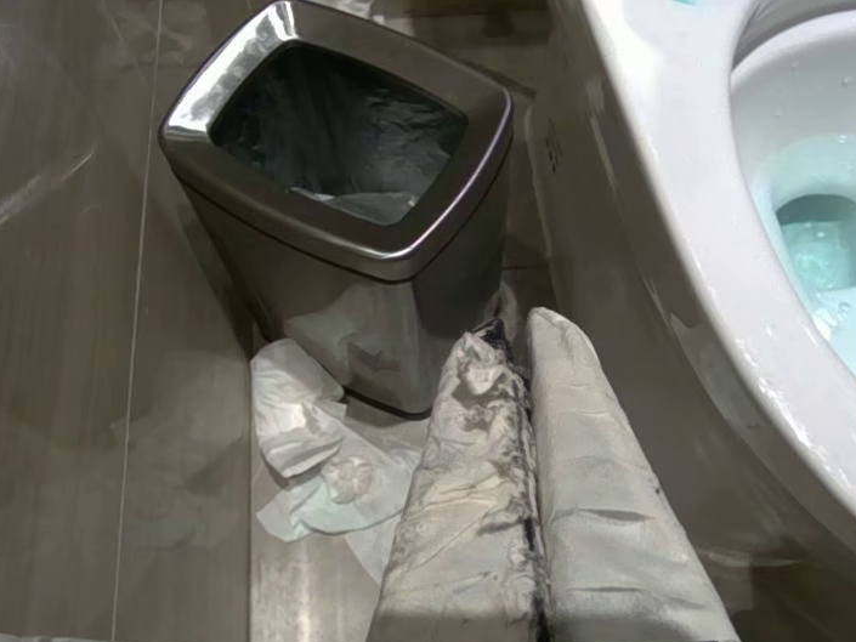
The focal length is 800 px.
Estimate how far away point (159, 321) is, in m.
0.56
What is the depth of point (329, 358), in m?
0.73
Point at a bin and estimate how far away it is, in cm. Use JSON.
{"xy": [334, 132], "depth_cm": 67.7}
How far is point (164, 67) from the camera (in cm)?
63.2
